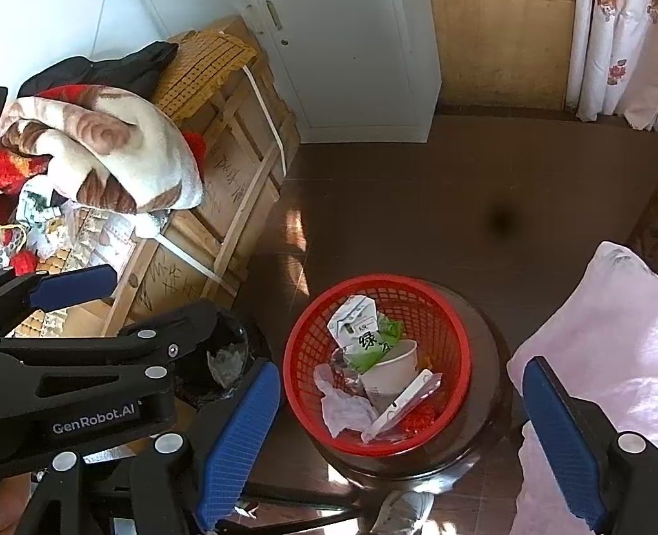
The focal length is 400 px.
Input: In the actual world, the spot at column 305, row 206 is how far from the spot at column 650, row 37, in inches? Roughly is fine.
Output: 57 inches.
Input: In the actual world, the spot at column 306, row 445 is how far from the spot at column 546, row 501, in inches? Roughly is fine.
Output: 32 inches.
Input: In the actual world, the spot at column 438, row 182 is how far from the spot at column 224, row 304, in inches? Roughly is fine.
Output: 30 inches.
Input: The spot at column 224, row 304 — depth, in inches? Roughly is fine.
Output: 46 inches.
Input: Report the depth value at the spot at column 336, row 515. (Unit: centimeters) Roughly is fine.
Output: 67 centimeters.
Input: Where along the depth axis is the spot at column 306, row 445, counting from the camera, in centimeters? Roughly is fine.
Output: 95 centimeters.
